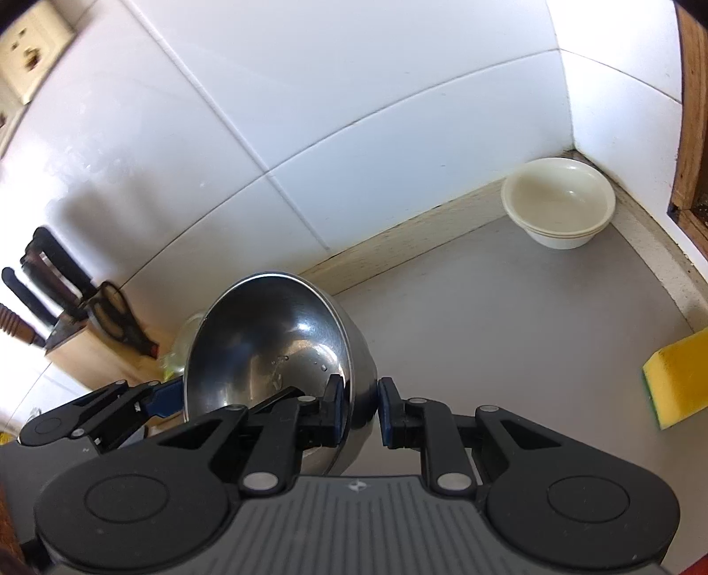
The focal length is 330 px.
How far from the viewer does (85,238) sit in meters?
0.273

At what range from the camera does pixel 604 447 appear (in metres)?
0.175

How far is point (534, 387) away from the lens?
0.230m

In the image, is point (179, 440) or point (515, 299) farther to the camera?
point (515, 299)

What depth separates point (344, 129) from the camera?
0.259 meters

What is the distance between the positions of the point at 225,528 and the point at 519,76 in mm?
360

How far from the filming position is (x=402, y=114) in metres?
0.255

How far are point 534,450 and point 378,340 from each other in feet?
0.871

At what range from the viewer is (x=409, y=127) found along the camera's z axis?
26.5cm

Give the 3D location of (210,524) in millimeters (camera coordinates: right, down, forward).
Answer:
(-25, 37, 43)

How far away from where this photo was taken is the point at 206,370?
6.16 inches

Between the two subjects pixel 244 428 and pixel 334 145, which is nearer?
pixel 244 428

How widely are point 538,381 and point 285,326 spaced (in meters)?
0.199

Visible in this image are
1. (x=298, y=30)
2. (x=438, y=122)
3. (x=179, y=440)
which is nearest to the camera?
(x=179, y=440)

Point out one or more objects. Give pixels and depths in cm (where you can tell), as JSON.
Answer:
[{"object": "grey counter", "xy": [509, 319], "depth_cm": 27.3}, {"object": "wooden knife block", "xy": [84, 350], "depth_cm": 27.3}, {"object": "yellow sponge", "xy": [679, 383]}]

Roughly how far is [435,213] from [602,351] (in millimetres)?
216

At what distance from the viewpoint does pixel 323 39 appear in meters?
0.193

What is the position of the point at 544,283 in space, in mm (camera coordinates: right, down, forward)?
(173, -23, 273)
